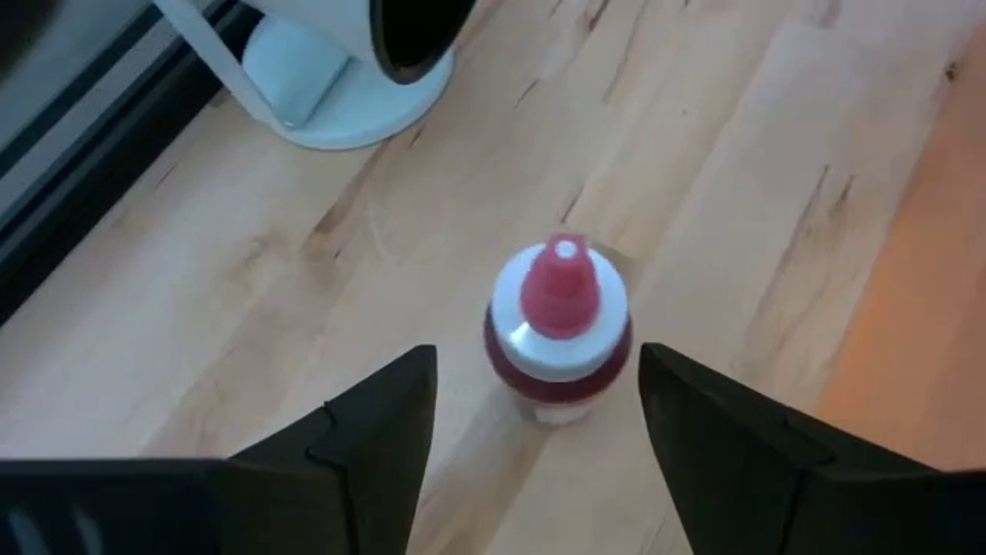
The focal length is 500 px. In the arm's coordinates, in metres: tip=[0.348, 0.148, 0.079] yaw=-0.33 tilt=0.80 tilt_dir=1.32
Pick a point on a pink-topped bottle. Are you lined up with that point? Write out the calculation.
Pink-topped bottle: pixel (560, 327)
Spot straight below the gripper: (542, 369)
Offset right in the image ~ 0.004 m
Offset up in the image ~ 0.006 m
Image right, in the arm's axes = (cos(yaw), sin(yaw)) = (cos(-0.33), sin(-0.33)) = (0.946, -0.324)
Image up, in the arm's axes = (-sin(yaw), cos(yaw)) = (0.324, 0.946)
Move = offset right * image right + offset up * image up = 0.004 * (0.946, -0.324) + 0.006 * (0.324, 0.946) = (0.006, 0.004) m
New position = tip + move = (0.348, 0.148) + (0.006, 0.004) = (0.354, 0.152) m
Length of the move = sqrt(0.006**2 + 0.004**2) = 0.007 m
Lined up (within 0.02 m)? 0.007 < 0.02, so yes
